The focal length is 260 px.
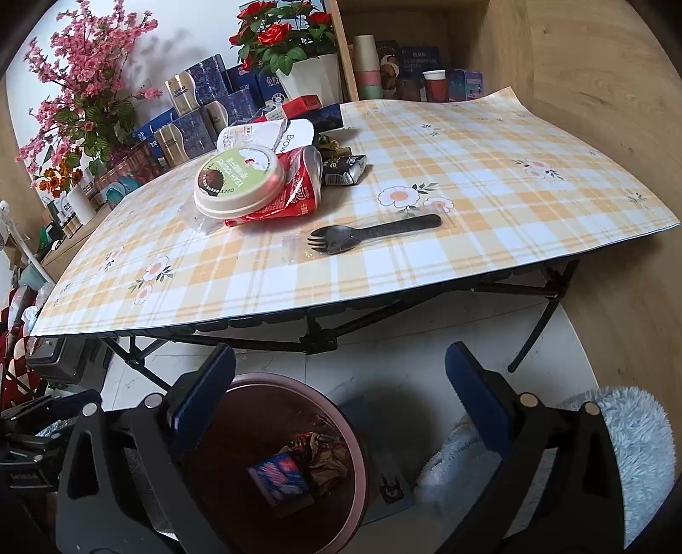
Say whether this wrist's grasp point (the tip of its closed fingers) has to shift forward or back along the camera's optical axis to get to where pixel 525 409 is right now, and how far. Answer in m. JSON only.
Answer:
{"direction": "back", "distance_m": 0.072}

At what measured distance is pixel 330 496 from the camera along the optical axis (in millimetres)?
335

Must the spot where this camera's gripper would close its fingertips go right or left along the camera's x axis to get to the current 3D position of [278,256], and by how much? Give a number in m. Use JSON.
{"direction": "left", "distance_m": 0.051}

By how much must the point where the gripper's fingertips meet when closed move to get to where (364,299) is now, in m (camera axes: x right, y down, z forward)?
(0.013, -0.020, 0.034)

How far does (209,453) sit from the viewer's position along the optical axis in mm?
294

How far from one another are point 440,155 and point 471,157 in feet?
0.134

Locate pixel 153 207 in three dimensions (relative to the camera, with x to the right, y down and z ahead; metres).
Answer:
(-0.365, -0.127, 0.403)

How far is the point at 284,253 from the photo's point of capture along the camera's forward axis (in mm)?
207

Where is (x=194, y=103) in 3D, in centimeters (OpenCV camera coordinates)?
(-50.6, -58.4, 65.7)

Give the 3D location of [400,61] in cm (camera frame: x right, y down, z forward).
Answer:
(19.1, -69.1, 63.6)

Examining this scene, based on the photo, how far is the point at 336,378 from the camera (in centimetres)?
63.3

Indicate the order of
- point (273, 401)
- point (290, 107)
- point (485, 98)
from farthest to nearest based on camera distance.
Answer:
point (485, 98) > point (273, 401) > point (290, 107)

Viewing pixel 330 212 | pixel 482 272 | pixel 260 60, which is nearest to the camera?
pixel 482 272

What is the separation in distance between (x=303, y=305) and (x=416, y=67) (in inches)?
36.88

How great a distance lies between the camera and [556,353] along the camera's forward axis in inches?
20.19

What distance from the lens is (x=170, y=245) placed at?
0.880 ft

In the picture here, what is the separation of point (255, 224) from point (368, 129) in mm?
295

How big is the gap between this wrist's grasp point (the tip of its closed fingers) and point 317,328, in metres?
0.241

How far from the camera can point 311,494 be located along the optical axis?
13.12 inches

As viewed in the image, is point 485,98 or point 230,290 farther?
point 485,98

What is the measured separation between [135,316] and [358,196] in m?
0.249

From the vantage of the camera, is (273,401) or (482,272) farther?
(273,401)

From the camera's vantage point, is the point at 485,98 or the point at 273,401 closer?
the point at 273,401

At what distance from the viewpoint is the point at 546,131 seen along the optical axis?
347mm

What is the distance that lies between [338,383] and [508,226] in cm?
56.0

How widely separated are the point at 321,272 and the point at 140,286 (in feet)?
0.684

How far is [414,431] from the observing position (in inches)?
19.56
